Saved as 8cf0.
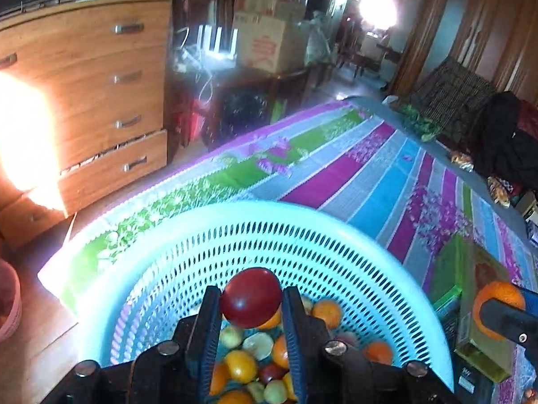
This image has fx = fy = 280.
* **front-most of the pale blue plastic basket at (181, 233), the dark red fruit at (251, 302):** The dark red fruit.
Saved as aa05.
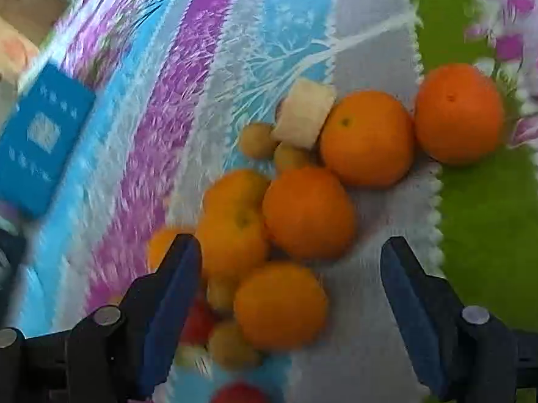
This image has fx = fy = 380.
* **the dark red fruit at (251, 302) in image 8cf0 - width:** 29 mm.
